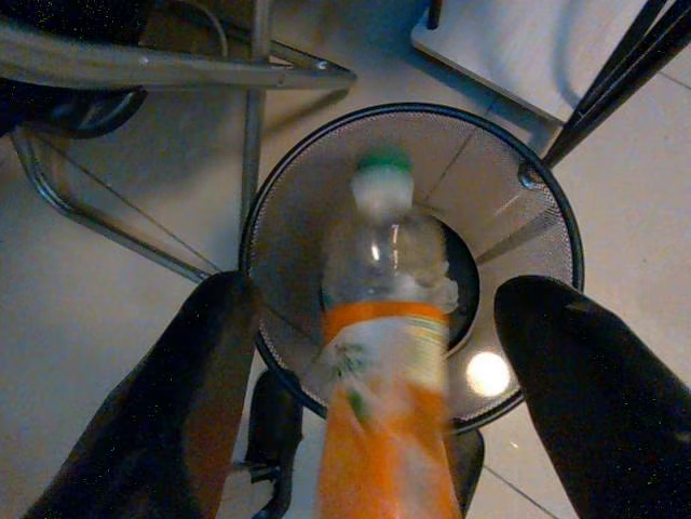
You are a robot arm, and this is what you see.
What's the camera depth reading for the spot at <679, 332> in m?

around 0.534 metres

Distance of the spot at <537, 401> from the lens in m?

around 0.084 metres

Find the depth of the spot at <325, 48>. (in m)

around 0.596 metres

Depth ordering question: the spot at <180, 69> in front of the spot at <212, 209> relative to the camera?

yep

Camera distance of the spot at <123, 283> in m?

around 0.592 metres

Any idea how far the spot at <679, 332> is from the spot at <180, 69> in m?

around 0.613 metres

